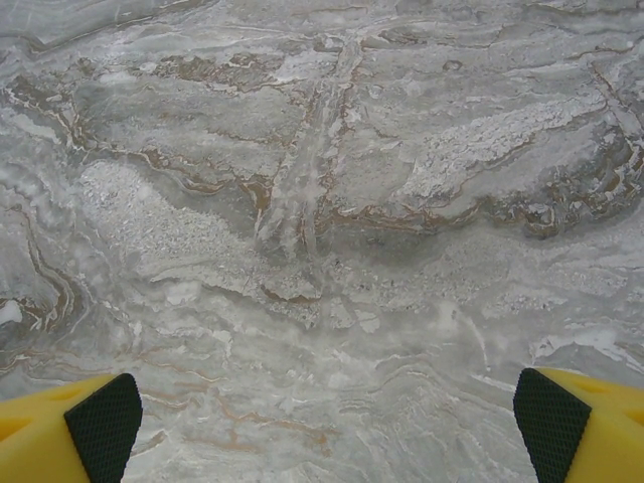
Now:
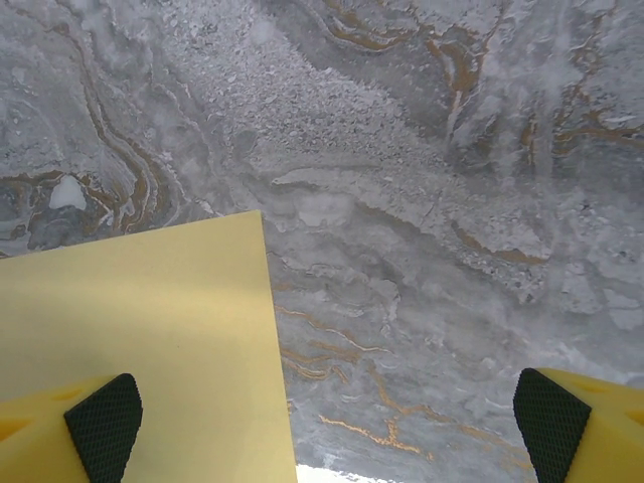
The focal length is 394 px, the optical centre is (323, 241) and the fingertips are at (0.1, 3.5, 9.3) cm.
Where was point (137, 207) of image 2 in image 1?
[59, 312]
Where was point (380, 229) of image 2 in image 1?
[218, 298]
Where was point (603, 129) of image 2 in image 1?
[341, 217]
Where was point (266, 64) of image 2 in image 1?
[146, 210]
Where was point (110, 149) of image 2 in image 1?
[42, 277]
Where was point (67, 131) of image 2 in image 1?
[14, 270]
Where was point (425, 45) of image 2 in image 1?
[239, 186]
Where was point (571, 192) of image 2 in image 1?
[328, 255]
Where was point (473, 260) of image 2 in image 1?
[275, 307]
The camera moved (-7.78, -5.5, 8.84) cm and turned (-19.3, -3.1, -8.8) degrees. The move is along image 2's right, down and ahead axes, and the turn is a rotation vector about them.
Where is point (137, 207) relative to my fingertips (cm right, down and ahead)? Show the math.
Same point in image 1: (59, 312)
Lens distortion: small
Corrected for the turn = (59, 312) rotated by (19.3, 3.1, 8.8) degrees = (88, 139)
Parallax in y = 139 - 207 = -68 px
Pixels from centre = 139 - 241 = -102 px
Depth = (focal length * move down - pixels from centre * move ahead) / parallax = (394 * (-5.5) - (-102) * 8.84) / (-68) = (-2167 - (-901.68)) / (-68) = -1265.32 / (-68) = 18.6 cm
Right of the camera = (x - centre x) * depth / focal length = (137 - 323) * 18.6 / 394 = -8.8 cm
Down from the camera = (y - centre y) * depth / focal length = (207 - 241) * 18.6 / 394 = -1.6 cm
From the fingertips = (right, down, depth) - fingertips = (-8.8, -1.6, 18.6) - (0.1, 3.5, 9.3) = (-8.9, -5.1, 9.3) cm
Is that point where the fingertips would close? no
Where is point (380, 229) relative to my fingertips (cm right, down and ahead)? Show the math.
Same point in image 1: (218, 298)
Lens distortion: small
Corrected for the turn = (218, 298) rotated by (19.3, 3.1, 8.8) degrees = (242, 149)
Parallax in x = 242 - 380 = -138 px
Pixels from centre = 242 - 323 = -81 px
Depth = (focal length * move right - pixels from centre * move ahead) / parallax = (394 * (-7.78) - (-81) * 8.84) / (-138) = (-3065.32 - (-716.04)) / (-138) = -2349.28 / (-138) = 17.0 cm
Right of the camera = (x - centre x) * depth / focal length = (380 - 323) * 17.0 / 394 = 2.5 cm
Down from the camera = (y - centre y) * depth / focal length = (229 - 241) * 17.0 / 394 = -0.5 cm
From the fingertips = (right, down, depth) - fingertips = (2.5, -0.5, 17.0) - (0.1, 3.5, 9.3) = (2.4, -4.0, 7.7) cm
Is that point where the fingertips would close? no
